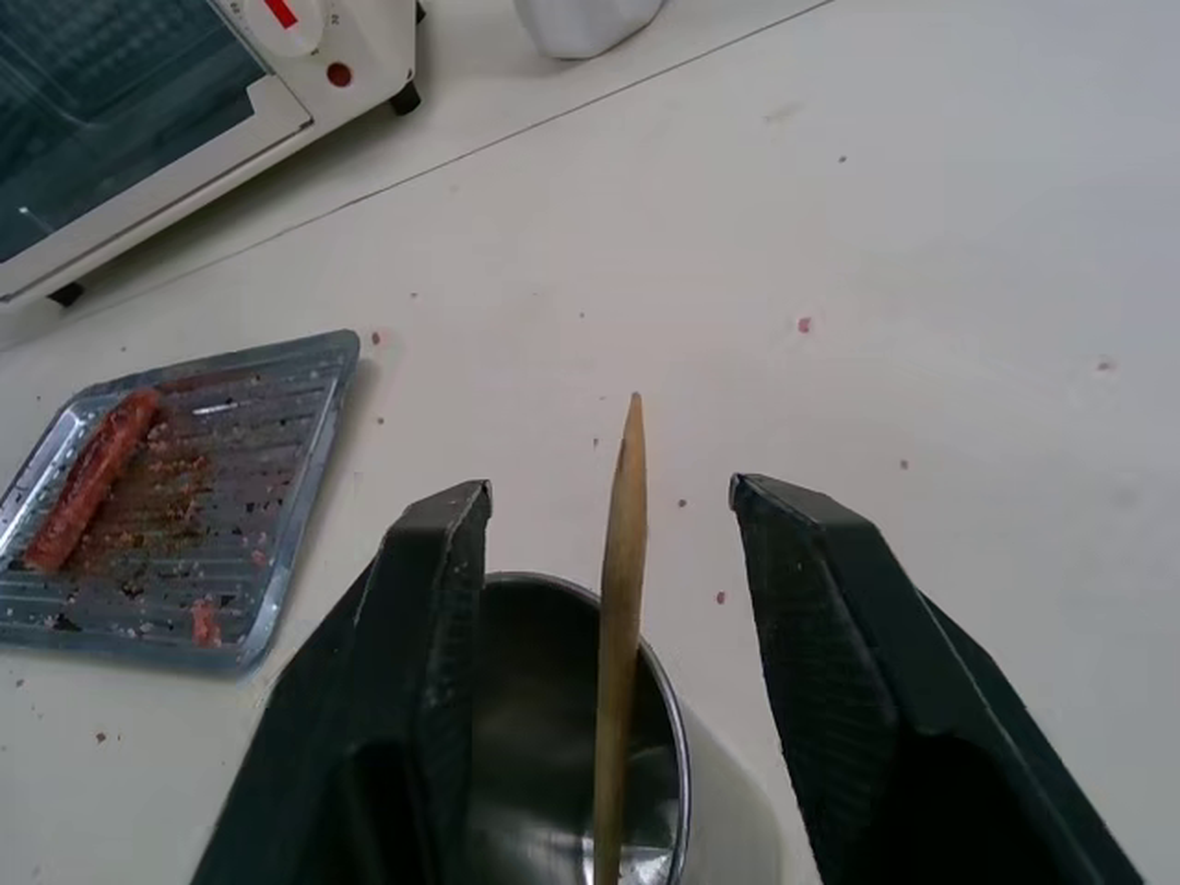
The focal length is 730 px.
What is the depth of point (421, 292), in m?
0.329
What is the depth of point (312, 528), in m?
0.271
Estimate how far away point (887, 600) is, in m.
0.068
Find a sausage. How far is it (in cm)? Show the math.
Pixel: (104, 460)
Edge pixels: (35, 568), (147, 390)
Size in the image = √((147 - 35)² + (568 - 390)²) = 210 px
Physical size ≈ 9.4 cm
Distance = focal length · physical size / size in the image = 730 · 9.4 / 210 = 32.7 cm
